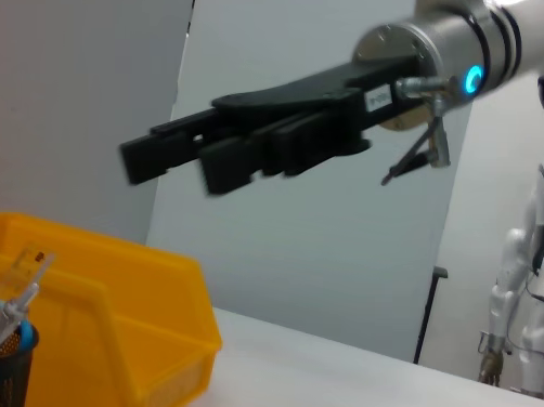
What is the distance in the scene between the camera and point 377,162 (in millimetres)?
896

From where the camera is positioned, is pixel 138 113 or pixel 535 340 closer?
pixel 138 113

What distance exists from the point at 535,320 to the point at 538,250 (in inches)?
11.30

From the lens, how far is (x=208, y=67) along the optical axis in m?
0.892

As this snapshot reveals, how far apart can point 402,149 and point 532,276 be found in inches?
56.23

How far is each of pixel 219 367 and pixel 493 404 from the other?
11.56 inches

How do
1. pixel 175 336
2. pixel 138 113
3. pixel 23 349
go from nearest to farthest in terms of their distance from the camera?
1. pixel 23 349
2. pixel 175 336
3. pixel 138 113

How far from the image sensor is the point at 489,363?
232.6cm

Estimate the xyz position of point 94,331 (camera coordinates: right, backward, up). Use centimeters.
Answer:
(-10.7, -39.7, -7.8)

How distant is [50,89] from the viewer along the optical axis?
62.8cm

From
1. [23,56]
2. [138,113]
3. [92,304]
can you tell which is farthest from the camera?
[138,113]

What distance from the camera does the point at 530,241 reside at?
2.163 metres

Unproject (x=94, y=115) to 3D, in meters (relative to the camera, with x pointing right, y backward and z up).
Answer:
(-0.193, -0.712, 0.096)

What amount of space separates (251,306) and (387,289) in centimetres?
18.7

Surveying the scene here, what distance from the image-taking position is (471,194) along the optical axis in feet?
8.368

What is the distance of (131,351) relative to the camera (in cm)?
52.6

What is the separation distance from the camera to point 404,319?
91.1 cm

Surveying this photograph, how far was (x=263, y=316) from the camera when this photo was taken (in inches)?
36.10

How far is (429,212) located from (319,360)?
28.4 cm

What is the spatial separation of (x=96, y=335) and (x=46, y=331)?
3.8 centimetres

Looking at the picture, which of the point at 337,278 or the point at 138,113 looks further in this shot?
the point at 337,278

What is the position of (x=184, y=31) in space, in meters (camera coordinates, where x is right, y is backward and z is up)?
(-0.117, -0.878, 0.230)

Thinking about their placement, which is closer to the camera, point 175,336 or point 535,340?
point 175,336
